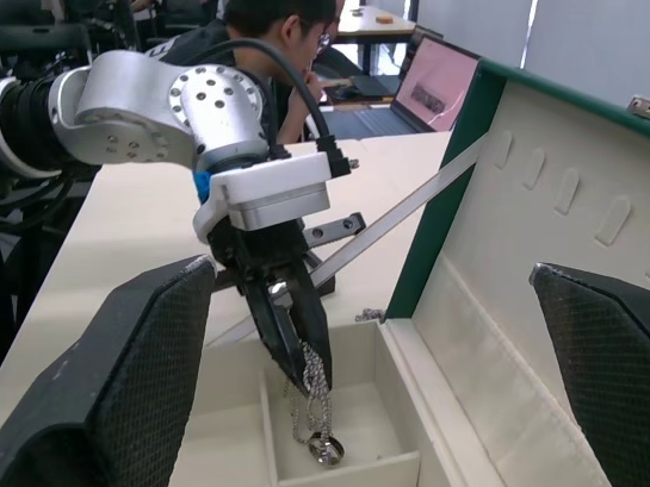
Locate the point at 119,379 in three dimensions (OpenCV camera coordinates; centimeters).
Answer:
(-2.7, 1.8, 6.1)

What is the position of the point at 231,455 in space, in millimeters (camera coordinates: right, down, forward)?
(-56, 129, 284)

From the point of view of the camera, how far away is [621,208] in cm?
18.3

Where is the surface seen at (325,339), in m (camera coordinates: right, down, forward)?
(0.000, 0.057, 0.275)

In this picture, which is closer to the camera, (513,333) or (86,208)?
(513,333)

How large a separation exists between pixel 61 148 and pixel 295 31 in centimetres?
65.5

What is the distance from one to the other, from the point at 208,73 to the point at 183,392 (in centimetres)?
25.5

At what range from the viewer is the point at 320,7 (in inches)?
34.14

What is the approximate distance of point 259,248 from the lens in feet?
0.86

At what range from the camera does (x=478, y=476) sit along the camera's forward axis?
227 millimetres

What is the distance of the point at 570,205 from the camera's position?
209mm

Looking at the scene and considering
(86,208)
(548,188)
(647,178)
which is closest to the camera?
(647,178)

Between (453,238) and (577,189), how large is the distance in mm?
99

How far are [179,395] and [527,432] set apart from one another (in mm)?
196

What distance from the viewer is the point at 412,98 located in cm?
123.5

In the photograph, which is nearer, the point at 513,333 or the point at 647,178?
the point at 647,178

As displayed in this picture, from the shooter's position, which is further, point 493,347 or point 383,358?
point 383,358

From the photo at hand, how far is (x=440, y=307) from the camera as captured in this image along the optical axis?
0.996 feet

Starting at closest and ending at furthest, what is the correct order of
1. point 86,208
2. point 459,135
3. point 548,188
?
point 548,188, point 459,135, point 86,208

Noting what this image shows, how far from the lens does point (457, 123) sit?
0.28 metres

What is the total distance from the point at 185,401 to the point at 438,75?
118.4 centimetres

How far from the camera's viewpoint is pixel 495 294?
254 mm

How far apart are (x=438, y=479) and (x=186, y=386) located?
20.1 centimetres
